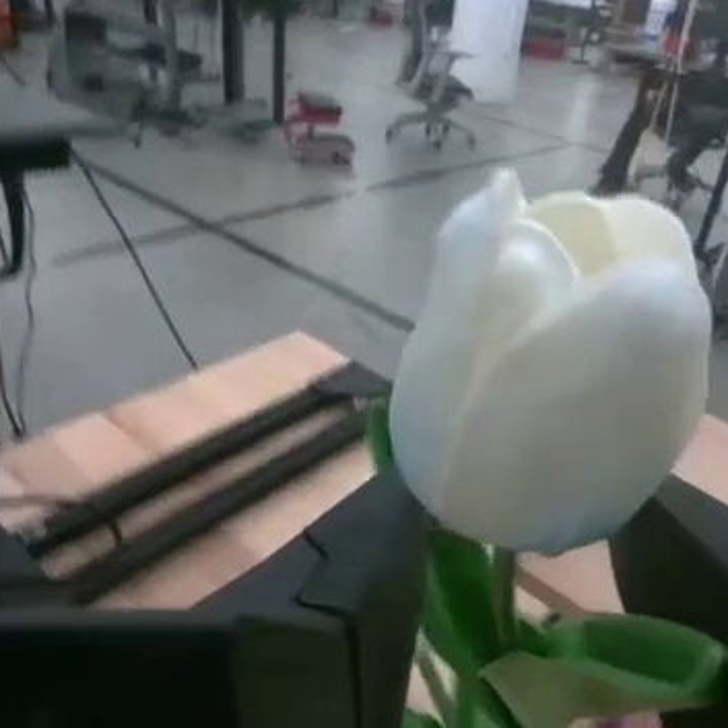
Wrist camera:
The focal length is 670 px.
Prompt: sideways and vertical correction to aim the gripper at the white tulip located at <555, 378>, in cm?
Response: 0.0 centimetres to the right, 2.9 centimetres up.

